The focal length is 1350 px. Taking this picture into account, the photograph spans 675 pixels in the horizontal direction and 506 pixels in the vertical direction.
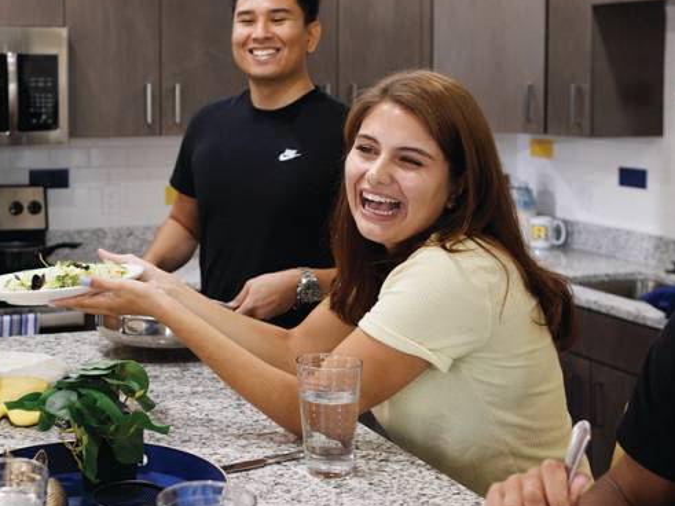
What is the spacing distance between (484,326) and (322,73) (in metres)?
3.01

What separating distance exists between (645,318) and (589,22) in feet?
4.06

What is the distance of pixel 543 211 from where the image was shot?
548cm

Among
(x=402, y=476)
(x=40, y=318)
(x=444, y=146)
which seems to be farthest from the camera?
(x=40, y=318)

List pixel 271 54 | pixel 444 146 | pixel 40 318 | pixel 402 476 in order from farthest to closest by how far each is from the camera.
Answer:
1. pixel 40 318
2. pixel 271 54
3. pixel 444 146
4. pixel 402 476

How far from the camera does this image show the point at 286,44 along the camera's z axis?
3.57 m

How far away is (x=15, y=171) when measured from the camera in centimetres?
510

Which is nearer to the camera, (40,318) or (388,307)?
(388,307)

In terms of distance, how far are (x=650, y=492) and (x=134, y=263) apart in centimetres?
138

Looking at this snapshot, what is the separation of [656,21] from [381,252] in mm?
2556

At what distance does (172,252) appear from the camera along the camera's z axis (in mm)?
3770

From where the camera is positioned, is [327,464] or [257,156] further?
[257,156]

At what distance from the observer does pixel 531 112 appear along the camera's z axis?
4871 millimetres

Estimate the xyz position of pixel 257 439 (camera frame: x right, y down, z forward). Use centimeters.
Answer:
(-13, 30, 215)

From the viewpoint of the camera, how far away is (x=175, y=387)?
8.34ft

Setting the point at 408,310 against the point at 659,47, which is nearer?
the point at 408,310

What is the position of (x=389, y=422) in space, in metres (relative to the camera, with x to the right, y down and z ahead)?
(0.09, 0.29, 2.26)

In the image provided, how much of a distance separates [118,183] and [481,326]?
131 inches

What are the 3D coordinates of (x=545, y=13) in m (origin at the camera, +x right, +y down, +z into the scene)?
(0.74, -0.85, 4.80)

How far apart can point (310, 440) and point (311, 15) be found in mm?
1880

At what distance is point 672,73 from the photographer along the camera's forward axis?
4.70 m

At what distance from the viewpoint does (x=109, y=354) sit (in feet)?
9.27

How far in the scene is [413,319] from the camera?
2.12m
